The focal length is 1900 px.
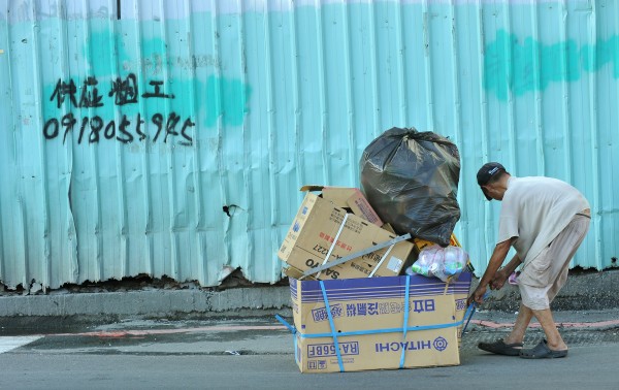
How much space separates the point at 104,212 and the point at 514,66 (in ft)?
14.0

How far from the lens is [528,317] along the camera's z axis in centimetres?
1440

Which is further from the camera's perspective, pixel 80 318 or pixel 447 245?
pixel 80 318

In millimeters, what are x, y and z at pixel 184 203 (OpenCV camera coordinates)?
(-1220, 85, 18453)

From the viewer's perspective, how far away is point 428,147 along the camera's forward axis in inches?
534

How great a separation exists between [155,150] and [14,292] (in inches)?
78.9

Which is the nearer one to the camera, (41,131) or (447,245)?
(447,245)

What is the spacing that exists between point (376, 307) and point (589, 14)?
21.3ft

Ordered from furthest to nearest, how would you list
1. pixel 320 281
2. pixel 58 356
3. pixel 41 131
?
pixel 41 131 > pixel 58 356 > pixel 320 281

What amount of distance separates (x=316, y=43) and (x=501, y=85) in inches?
73.6

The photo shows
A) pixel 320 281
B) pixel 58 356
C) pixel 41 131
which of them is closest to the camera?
pixel 320 281

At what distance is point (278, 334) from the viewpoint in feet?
56.7

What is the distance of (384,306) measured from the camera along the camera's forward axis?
1318 centimetres

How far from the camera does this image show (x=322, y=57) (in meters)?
18.4

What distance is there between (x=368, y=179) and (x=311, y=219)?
662mm

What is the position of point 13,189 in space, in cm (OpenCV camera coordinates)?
(-287, -6, 1844)

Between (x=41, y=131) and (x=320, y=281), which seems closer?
(x=320, y=281)

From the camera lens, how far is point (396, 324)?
13187 mm

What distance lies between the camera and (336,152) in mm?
18531

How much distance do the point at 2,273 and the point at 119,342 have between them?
84.7 inches

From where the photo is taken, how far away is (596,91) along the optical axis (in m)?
18.7

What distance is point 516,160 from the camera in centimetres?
1856

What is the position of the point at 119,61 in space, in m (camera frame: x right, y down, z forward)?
(-1.85, -1.30, 18.42)
